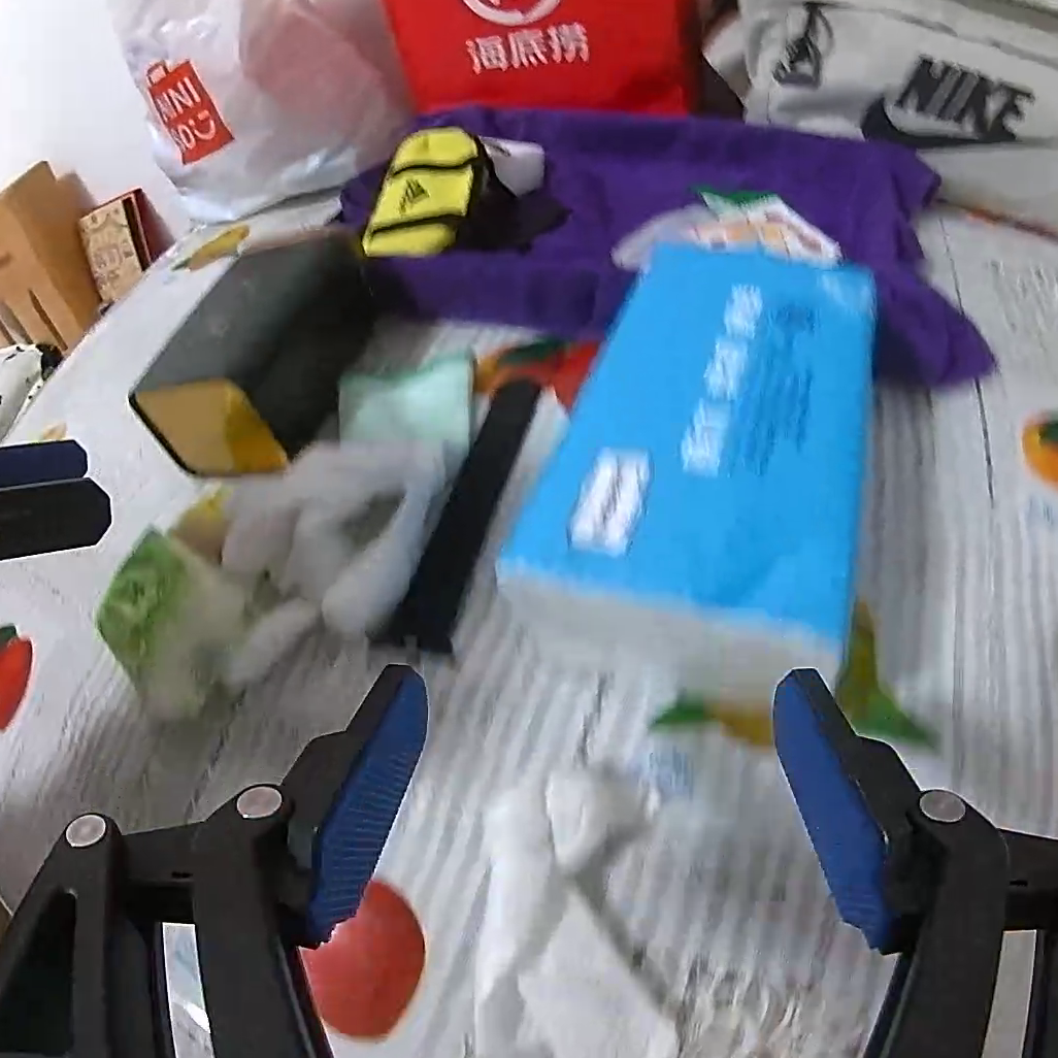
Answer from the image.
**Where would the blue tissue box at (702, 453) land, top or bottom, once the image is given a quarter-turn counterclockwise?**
Top

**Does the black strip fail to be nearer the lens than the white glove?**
Yes

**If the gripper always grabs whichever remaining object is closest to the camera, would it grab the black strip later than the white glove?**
Yes

